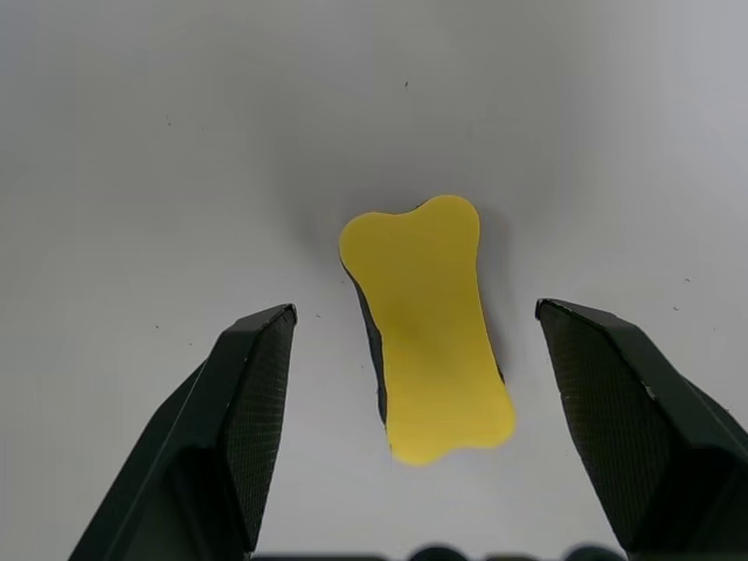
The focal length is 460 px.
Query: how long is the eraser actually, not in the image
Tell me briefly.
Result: Roughly 6.5 centimeters.
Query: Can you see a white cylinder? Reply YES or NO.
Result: NO.
